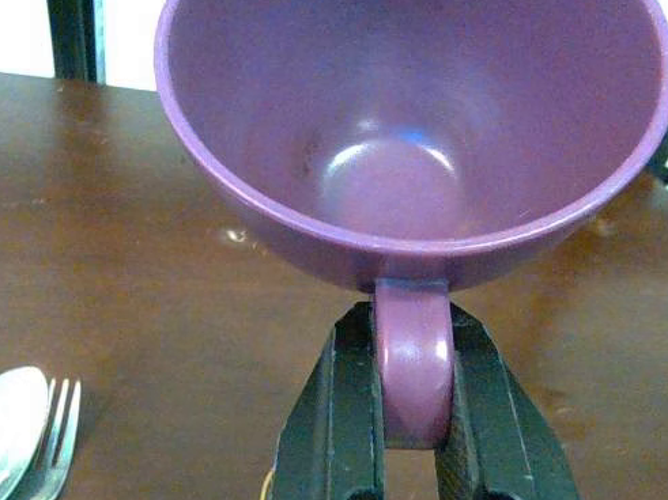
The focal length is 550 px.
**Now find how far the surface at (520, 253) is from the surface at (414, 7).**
3.5 inches

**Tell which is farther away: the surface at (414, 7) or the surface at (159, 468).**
The surface at (159, 468)

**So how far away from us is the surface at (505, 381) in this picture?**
3.1 inches

